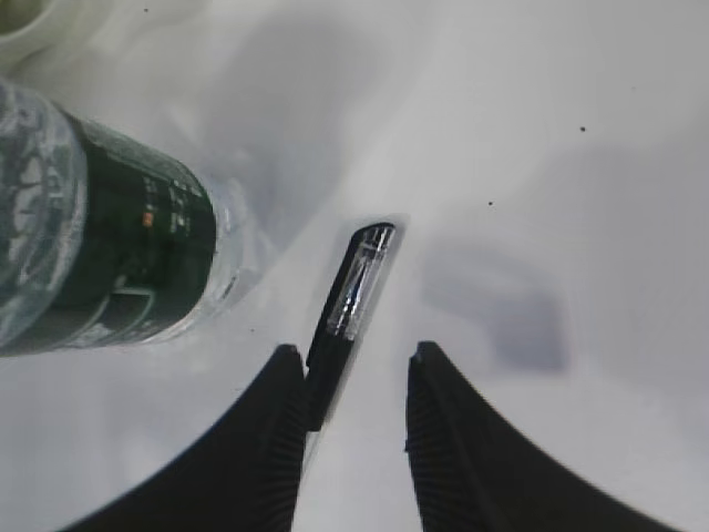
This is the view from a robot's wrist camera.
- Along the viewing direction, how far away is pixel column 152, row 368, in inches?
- Close to 7.5 inches.
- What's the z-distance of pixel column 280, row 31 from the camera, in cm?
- The camera is 19.7 centimetres from pixel column 280, row 31.
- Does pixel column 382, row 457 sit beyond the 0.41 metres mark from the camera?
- Nope
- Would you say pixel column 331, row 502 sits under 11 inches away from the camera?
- Yep
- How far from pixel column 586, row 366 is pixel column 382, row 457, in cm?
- It comes to 6.7 centimetres.
